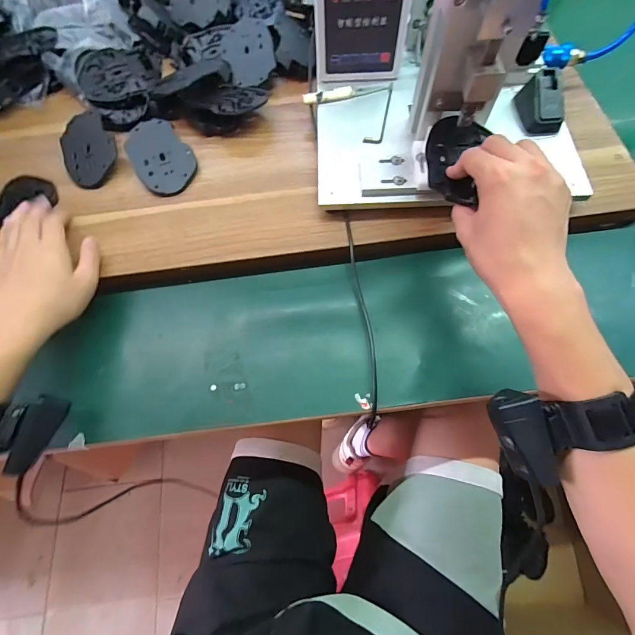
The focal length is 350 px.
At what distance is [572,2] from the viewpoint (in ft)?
2.212

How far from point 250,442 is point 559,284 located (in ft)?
1.356

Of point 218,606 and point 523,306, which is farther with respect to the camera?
point 218,606

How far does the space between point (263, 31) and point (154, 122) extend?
0.210 m

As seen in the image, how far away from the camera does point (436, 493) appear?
462 mm

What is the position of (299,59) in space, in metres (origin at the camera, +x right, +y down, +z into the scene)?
(-0.025, -0.365, 0.488)

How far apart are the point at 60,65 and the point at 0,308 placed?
432mm

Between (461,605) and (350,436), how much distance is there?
522 mm

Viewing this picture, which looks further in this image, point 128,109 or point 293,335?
point 128,109

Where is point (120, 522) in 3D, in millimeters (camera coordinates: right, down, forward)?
(-550, 575, 967)

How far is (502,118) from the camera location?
433mm

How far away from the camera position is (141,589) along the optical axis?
3.081 ft

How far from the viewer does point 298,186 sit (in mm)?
440

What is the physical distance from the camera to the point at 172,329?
39.5 cm

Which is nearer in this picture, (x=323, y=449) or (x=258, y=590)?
(x=258, y=590)

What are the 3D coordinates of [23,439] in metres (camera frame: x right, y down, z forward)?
(-0.270, 0.112, 0.317)

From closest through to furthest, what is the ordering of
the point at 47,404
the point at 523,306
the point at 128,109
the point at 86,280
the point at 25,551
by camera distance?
the point at 523,306 < the point at 47,404 < the point at 86,280 < the point at 128,109 < the point at 25,551

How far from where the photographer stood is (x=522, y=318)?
263mm

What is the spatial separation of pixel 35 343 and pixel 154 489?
2.775 feet

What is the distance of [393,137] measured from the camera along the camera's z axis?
42.1 centimetres

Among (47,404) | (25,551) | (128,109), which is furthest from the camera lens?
(25,551)

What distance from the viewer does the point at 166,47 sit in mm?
532

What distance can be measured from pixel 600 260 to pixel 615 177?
98 mm
